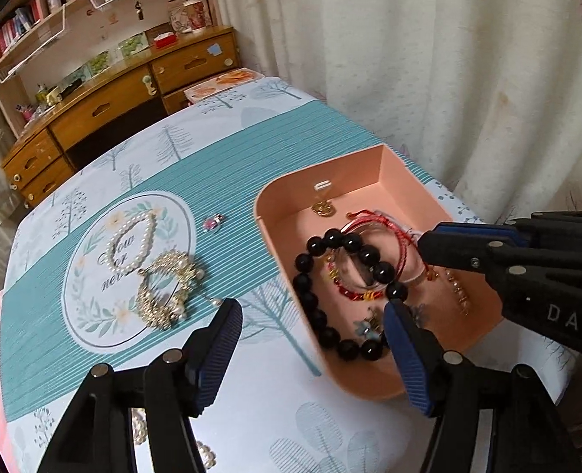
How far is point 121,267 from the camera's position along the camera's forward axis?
0.784 feet

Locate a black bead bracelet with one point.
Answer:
(333, 333)

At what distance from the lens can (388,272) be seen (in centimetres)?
16.0

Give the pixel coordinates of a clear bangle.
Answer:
(417,278)

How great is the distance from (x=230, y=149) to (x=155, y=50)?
3.160 ft

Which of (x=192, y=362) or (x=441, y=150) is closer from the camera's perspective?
(x=192, y=362)

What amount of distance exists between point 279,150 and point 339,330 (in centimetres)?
22.5

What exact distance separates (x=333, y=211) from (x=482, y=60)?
0.802 ft

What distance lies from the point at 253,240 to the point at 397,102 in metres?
0.360

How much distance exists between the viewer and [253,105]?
1.331 ft

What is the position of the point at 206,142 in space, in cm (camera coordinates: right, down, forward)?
(-12.3, -13.5, 35.5)

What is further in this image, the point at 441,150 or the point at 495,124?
the point at 441,150

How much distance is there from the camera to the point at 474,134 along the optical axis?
26.2 cm

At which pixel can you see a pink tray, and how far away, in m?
(346, 185), 0.245 m

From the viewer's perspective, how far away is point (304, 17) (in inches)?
17.61

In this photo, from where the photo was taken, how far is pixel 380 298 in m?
0.187

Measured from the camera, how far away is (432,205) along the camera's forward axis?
0.185 meters

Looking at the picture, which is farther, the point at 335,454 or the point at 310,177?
the point at 310,177

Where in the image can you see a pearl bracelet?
(133,246)

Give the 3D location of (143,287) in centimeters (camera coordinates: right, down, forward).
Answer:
(-13.9, 4.8, 22.0)

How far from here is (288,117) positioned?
36.2cm

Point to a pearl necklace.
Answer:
(138,424)

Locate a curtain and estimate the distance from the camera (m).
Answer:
(441, 51), 0.211 m
